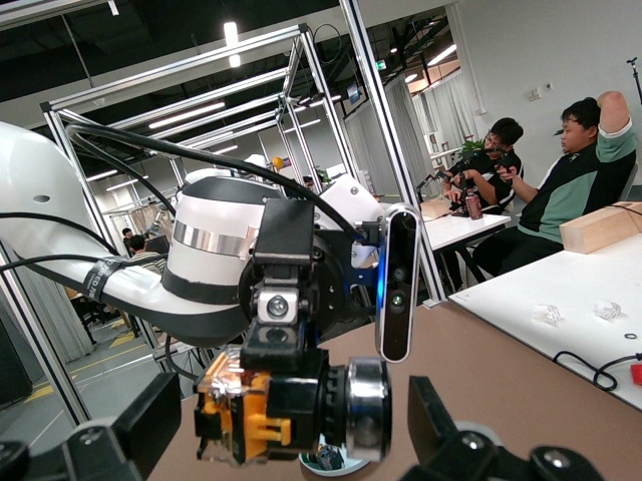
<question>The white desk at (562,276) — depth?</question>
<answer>114.7 cm from the camera.</answer>
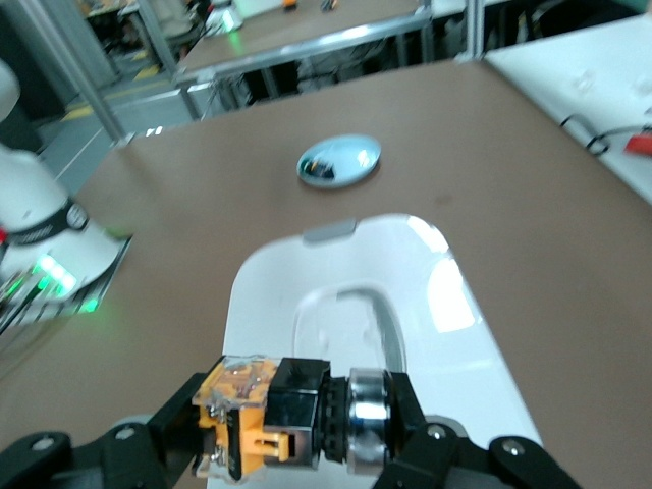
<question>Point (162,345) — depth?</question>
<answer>60.0 cm from the camera.</answer>
